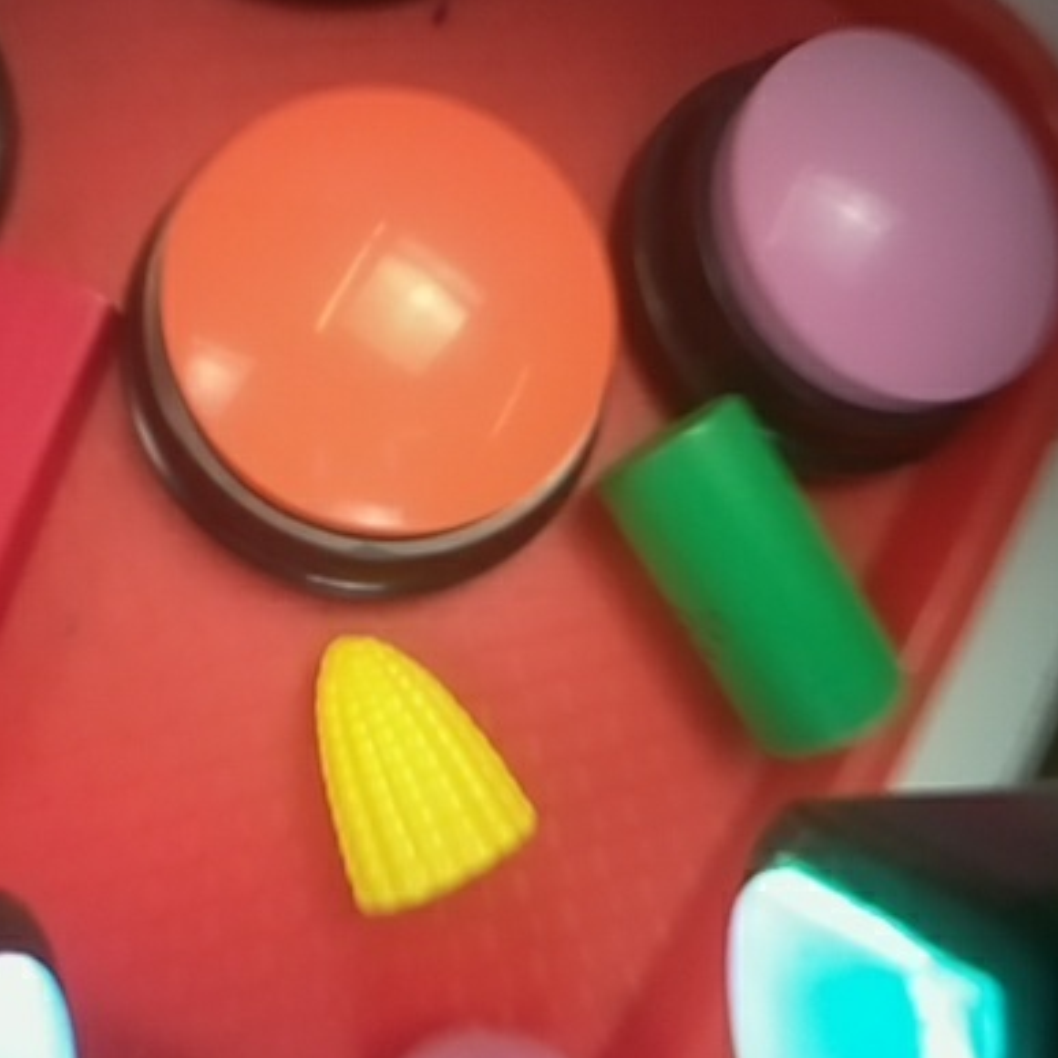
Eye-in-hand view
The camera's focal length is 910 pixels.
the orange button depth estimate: 13.7 cm
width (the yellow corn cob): 2.8 cm
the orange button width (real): 7.1 cm
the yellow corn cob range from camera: 14.3 cm
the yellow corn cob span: 4.1 cm
